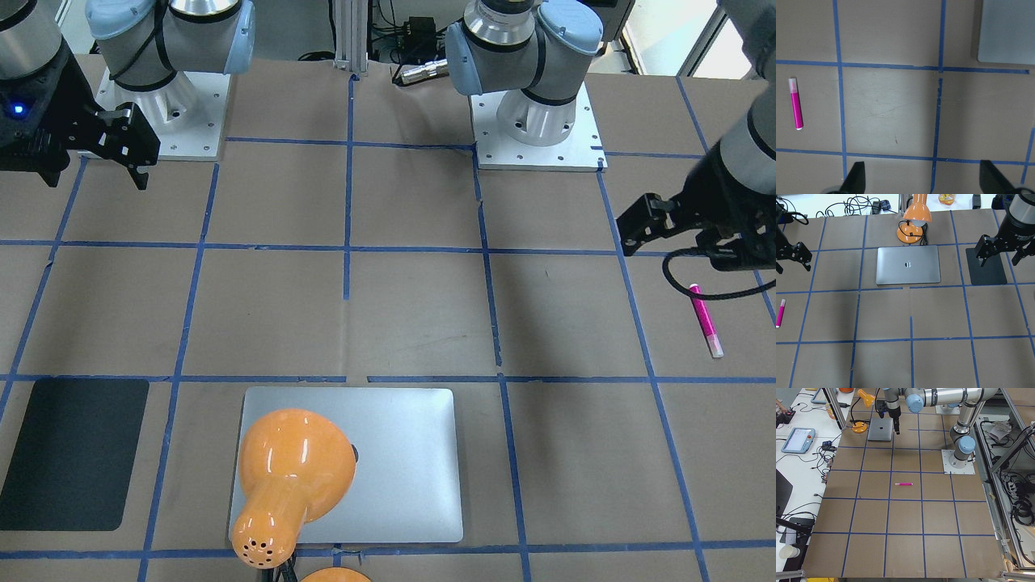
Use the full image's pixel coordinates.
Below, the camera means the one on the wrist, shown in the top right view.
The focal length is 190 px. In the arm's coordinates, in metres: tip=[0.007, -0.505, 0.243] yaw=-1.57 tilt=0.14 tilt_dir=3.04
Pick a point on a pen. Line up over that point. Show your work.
Pen: at (795, 104)
Going straight down, the gripper lands at: (914, 91)
Gap right in the picture: about -0.283 m
Gap up in the picture: about -0.025 m
Picture right, in the arm's axes = (cos(yaw), sin(yaw)) = (cos(-1.57), sin(-1.57)) = (0.001, -1.000)
Picture up, in the arm's axes = (-sin(yaw), cos(yaw)) = (1.000, 0.001)
Move = gap right * picture right + gap up * picture up = -0.283 * (0.001, -1.000) + (-0.025) * (1.000, 0.001) = (-0.025, 0.283) m
Target = tip + move = (0.007, -0.505) + (-0.025, 0.283) = (-0.018, -0.222) m
Distance to move = sqrt((-0.025)^2 + 0.283^2) = 0.284 m
Lined up before moving (within 0.02 m)? 0.284 >= 0.02, so no
